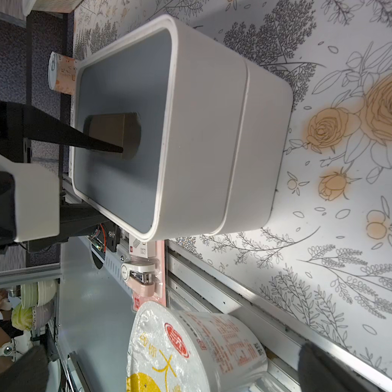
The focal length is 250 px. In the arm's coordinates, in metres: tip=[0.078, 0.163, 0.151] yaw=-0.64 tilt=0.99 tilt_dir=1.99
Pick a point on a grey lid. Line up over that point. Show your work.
Grey lid: at (118, 82)
Where the gripper would land: (335, 284)
Error right in the picture: about -0.104 m
Error up in the picture: about 0.137 m
Picture right, in the arm's axes = (cos(yaw), sin(yaw)) = (cos(-0.64), sin(-0.64)) = (0.802, -0.597)
Picture up, in the arm's axes = (-sin(yaw), cos(yaw)) = (0.597, 0.802)
Move = error right * picture right + error up * picture up = -0.104 * (0.802, -0.597) + 0.137 * (0.597, 0.802) = (-0.002, 0.172) m
Target = tip + move = (0.078, 0.163) + (-0.002, 0.172) = (0.076, 0.335) m
Distance to move = sqrt((-0.002)^2 + 0.172^2) = 0.172 m
Lined up to begin with (within 0.02 m)? 0.172 >= 0.02, so no
